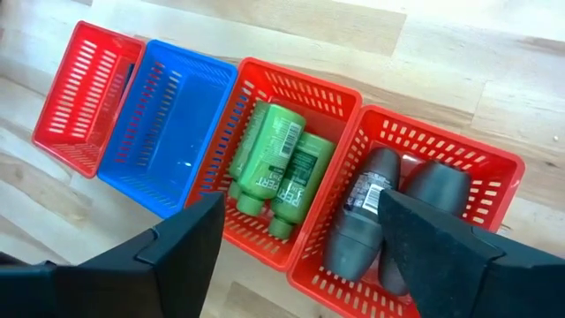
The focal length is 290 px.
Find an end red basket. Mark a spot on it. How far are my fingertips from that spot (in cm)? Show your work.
Where the fingertips would meet: at (309, 207), depth ≈ 10.9 cm
End red basket: at (75, 98), depth ≈ 35.0 cm
Ahead = object depth - fingertip depth = 35.0 - 10.9 = 24.1 cm
Right of the fingertips ≈ -26.4 cm
Down from the fingertips ≈ -9.2 cm
Distance = √(ahead² + right² + down²) = √(24.1² + (-26.4)² + (-9.2)²) = 36.9 cm
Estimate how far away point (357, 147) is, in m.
0.242
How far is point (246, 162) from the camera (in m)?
0.256
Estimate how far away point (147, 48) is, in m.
0.289
